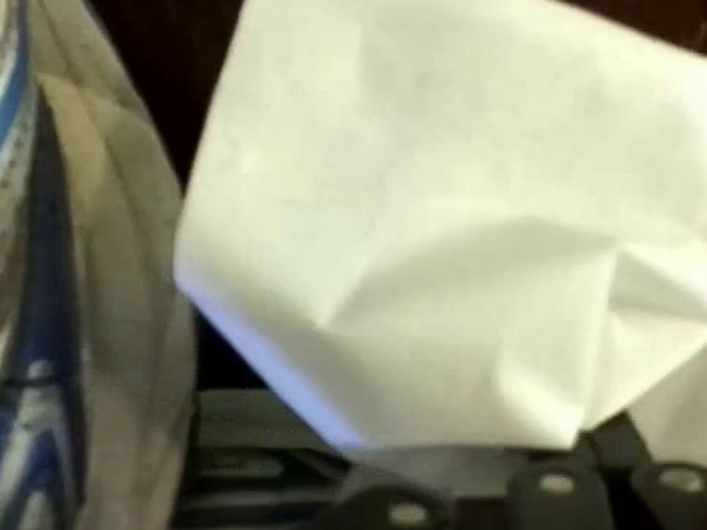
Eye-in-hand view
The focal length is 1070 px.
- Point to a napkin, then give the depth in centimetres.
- (x=489, y=183), 14.7 cm
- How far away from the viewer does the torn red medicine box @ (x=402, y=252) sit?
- No torn red medicine box in view, so I can't say.
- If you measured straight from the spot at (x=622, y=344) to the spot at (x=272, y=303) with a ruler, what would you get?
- 4.8 cm
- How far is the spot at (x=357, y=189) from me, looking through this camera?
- 14.7 cm
